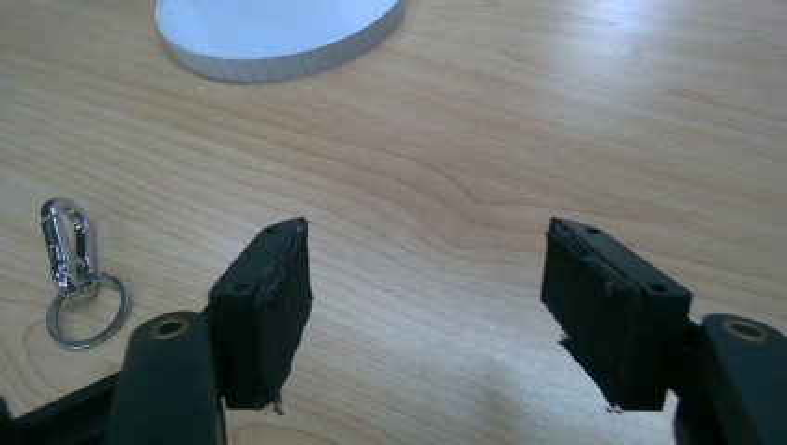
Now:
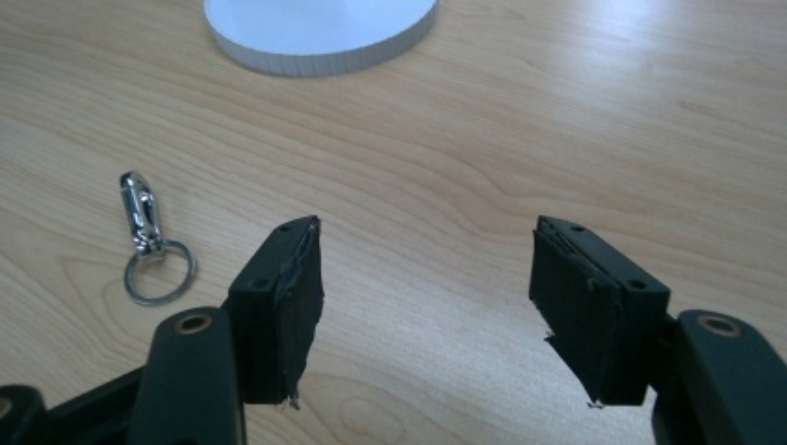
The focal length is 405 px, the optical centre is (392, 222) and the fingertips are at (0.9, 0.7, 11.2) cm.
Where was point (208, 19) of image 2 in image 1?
[159, 25]
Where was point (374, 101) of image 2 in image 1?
[335, 105]
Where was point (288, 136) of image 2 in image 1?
[241, 148]
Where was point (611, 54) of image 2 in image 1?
[596, 40]
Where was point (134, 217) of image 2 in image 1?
[55, 251]
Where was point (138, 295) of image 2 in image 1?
[62, 338]
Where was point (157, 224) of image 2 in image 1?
[91, 254]
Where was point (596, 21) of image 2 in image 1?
[580, 5]
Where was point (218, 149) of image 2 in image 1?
[164, 166]
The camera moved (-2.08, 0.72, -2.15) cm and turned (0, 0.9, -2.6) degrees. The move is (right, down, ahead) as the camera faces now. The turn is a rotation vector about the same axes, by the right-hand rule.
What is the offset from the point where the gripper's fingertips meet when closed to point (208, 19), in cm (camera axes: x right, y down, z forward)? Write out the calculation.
In image 1: (159, 25)
Lens distortion: small
Without the rotation = (159, 25) rotated by (0, -0.9, 2.6) degrees = (160, 13)
Shift in x = 160 - 208 = -48 px
Pixels from centre = 160 - 392 = -232 px
Depth = (focal length × move right - pixels from centre × move ahead) / shift = (405 × (-2.08) - (-232) × (-2.15)) / (-48) = (-842.4 - 498.8) / (-48) = -1341.2 / (-48) = 27.9 cm
Right of the camera ≈ -12.8 cm
Down from the camera ≈ -14.1 cm
From the fingertips = (right, down, depth) - fingertips = (-12.8, -14.1, 27.9) - (0.9, 0.7, 11.2) = (-13.7, -14.8, 16.7) cm
Would closing now pinch that exact spot? no
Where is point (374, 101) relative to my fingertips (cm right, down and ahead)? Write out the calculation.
In image 1: (335, 105)
Lens distortion: small
Without the rotation = (335, 105) rotated by (0, -0.9, 2.6) degrees = (334, 102)
Shift in x = 334 - 374 = -40 px
Pixels from centre = 334 - 392 = -58 px
Depth = (focal length × move right - pixels from centre × move ahead) / shift = (405 × (-2.08) - (-58) × (-2.15)) / (-40) = (-842.4 - 124.7) / (-40) = -967.1 / (-40) = 24.2 cm
Right of the camera = (x - centre x) × depth / focal length = (374 - 392) × 24.2 / 405 = -1.1 cm
Down from the camera = (y - centre y) × depth / focal length = (101 - 222) × 24.2 / 405 = -7.2 cm
From the fingertips = (right, down, depth) - fingertips = (-1.1, -7.2, 24.2) - (0.9, 0.7, 11.2) = (-2.0, -7.9, 13.0) cm
Would closing now pinch that exact spot? no
